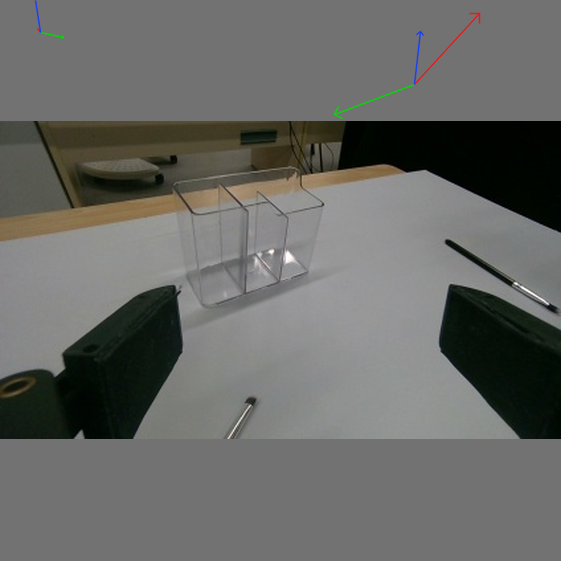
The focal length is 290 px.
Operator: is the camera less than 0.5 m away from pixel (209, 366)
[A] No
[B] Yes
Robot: B
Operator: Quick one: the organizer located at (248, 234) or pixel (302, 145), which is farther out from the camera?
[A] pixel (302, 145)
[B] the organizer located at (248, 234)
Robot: A
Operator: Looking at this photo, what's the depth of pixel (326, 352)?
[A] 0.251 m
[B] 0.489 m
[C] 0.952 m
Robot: A
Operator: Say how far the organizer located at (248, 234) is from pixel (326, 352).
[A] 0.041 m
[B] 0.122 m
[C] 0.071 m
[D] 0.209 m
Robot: B
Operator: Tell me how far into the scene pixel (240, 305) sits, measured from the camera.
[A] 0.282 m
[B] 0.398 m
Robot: A
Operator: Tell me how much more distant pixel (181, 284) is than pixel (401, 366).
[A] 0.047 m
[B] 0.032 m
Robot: A
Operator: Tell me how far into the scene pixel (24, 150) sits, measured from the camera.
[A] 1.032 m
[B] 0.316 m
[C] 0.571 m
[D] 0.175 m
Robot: A
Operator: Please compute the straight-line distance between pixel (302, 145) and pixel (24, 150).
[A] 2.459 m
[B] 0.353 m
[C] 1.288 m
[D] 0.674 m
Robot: C
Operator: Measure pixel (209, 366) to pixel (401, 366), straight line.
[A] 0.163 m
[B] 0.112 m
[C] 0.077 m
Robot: A
